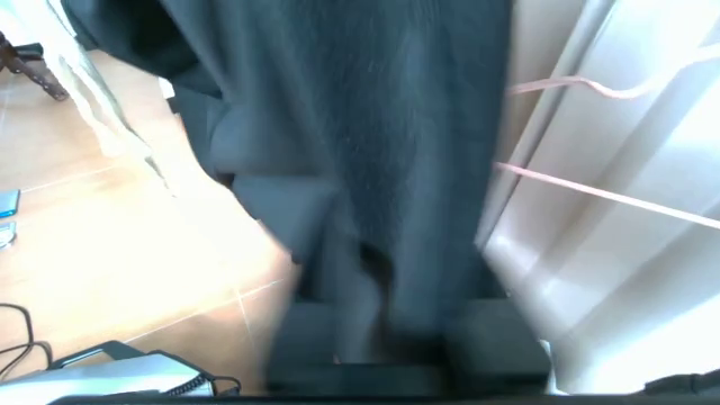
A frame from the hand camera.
Prompt: How far off is point [95, 230] from point [209, 251], in feet?
Response: Looks like 1.5 ft.

Prompt: Depth to point [69, 137], please. [feet]
Response: It's about 5.5 ft away.

Prompt: How far is point [668, 101] from where the picture was taken, in feet?
Response: It's 2.0 ft away.

Prompt: Find the distance between point [209, 251] and the camera. [feet]
Response: 4.4 ft from the camera.

Prompt: Please give distance of point [170, 369] from point [177, 217]. [feet]
Response: That's roughly 2.4 ft.

